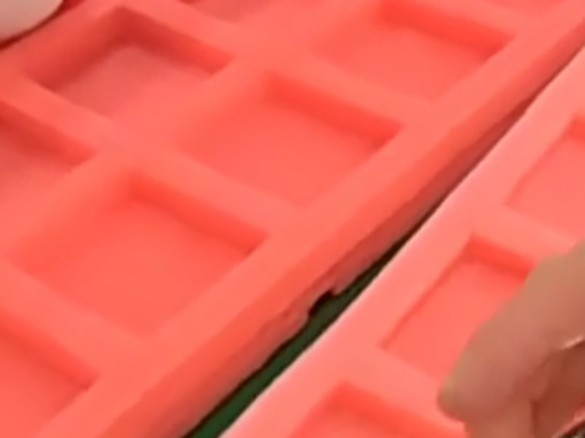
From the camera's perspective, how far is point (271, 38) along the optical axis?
1.492 ft

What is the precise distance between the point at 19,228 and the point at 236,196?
6.8 centimetres

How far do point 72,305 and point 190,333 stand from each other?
3.8 centimetres

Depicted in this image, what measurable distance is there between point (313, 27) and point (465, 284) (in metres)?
0.150

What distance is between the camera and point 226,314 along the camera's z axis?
1.136 ft

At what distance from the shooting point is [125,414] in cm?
32.5

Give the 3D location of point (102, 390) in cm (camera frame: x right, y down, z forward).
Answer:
(-5.1, 4.6, 32.9)

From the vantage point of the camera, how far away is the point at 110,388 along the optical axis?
12.96 inches

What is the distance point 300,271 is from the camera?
362mm

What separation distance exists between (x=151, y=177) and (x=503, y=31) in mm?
148

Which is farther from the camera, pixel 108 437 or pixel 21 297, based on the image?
pixel 21 297

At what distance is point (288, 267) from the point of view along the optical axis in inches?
14.14

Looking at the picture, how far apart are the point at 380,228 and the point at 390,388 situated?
0.258 feet

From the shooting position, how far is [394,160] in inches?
15.62

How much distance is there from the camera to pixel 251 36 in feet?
1.504

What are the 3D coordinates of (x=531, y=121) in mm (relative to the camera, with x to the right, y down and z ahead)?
(81, -33, 393)

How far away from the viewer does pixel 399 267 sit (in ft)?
1.143

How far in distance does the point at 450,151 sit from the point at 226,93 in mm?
86

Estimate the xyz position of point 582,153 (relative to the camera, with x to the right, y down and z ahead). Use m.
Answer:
(0.097, -0.022, 0.388)
